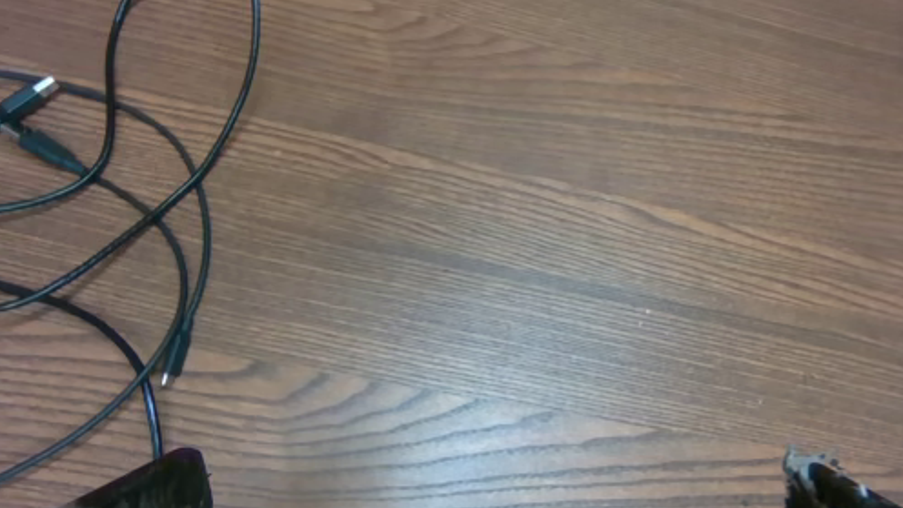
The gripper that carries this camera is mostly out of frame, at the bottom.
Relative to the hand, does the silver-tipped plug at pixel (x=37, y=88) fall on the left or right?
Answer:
left
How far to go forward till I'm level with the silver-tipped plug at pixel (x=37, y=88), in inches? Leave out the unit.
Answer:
12.0
